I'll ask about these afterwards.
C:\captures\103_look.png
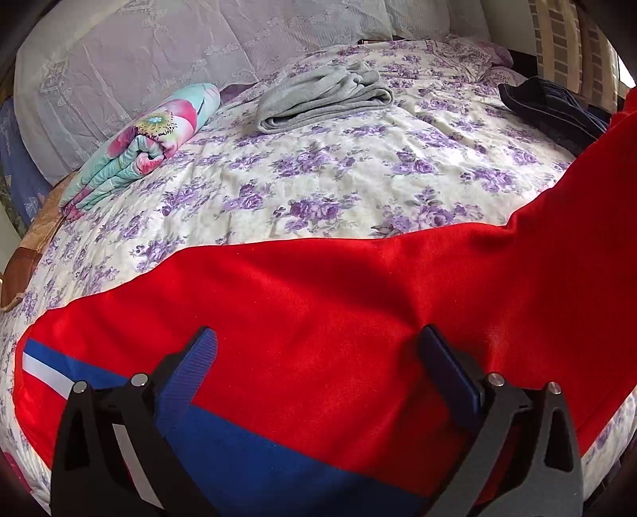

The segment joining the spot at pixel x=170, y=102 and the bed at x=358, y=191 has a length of 21.3 in.
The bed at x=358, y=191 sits 7.4 in from the camera.
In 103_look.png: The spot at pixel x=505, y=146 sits 8.3 in from the camera.
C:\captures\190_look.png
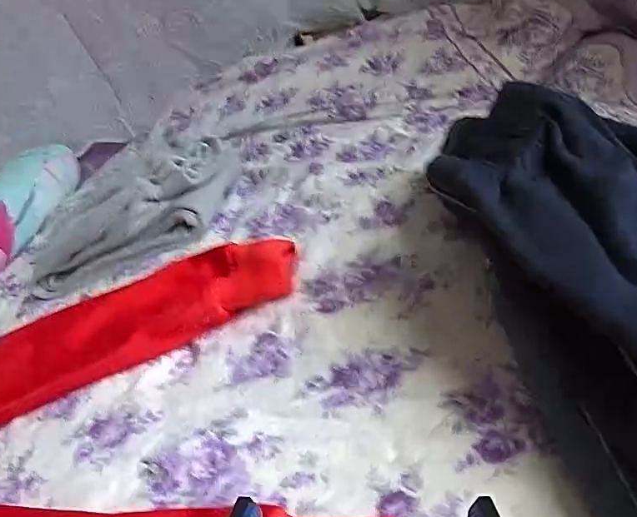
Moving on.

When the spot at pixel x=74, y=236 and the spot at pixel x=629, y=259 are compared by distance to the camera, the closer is the spot at pixel x=629, y=259.
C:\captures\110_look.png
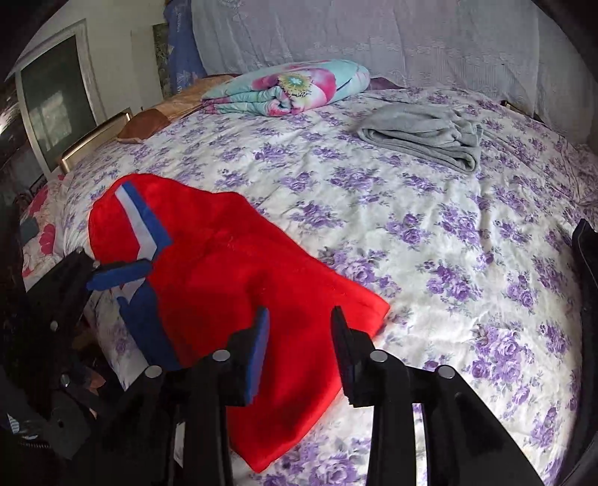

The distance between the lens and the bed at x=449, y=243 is 8.3 in.
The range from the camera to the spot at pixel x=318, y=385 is 5.0 in.
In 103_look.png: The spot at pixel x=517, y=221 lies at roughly 4.4 in from the camera.
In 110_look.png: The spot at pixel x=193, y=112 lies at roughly 25.7 in from the camera.
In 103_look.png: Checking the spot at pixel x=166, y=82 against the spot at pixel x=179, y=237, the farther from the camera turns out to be the spot at pixel x=166, y=82.
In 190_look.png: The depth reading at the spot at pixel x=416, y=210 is 16.0 in.
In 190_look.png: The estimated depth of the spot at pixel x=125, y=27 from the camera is 32.0 in.
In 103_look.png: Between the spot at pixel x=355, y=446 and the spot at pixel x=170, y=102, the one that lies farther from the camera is the spot at pixel x=170, y=102.
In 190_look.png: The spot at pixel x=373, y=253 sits 14.6 in from the camera.
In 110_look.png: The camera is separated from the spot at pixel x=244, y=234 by 7.9 in.
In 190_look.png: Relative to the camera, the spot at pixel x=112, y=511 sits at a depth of 9.0 in.
